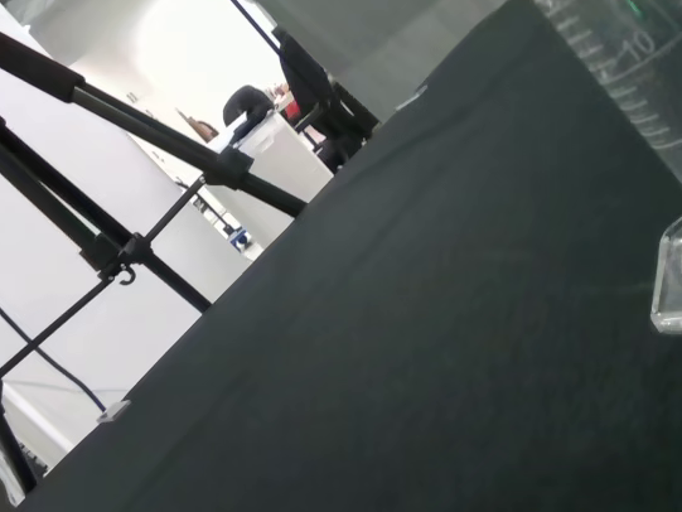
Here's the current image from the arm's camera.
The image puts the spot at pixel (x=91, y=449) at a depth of 21.1 in.
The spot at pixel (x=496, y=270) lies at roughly 10.9 in from the camera.
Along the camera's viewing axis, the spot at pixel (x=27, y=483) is 29.2 in out.
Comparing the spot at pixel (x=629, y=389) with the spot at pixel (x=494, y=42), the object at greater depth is the spot at pixel (x=494, y=42).
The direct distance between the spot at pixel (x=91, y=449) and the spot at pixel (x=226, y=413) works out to 8.1 in.
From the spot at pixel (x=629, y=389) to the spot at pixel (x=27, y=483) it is 27.6 in.
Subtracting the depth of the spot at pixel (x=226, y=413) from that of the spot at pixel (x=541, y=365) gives -6.7 in.
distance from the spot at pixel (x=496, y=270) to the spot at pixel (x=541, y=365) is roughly 3.0 in
